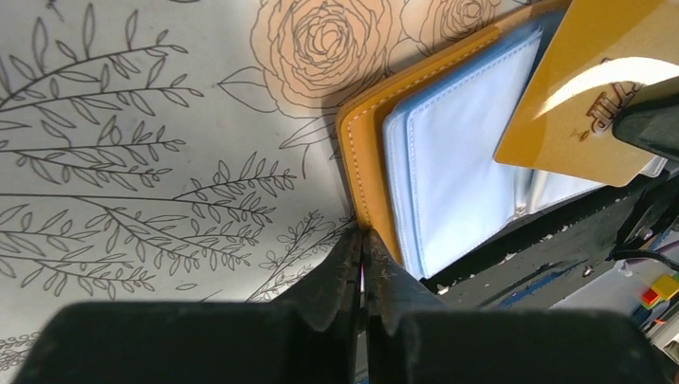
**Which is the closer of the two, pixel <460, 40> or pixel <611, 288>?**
Pixel <460, 40>.

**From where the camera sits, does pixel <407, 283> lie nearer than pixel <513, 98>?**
Yes.

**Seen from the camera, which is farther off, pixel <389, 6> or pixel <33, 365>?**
Pixel <389, 6>.

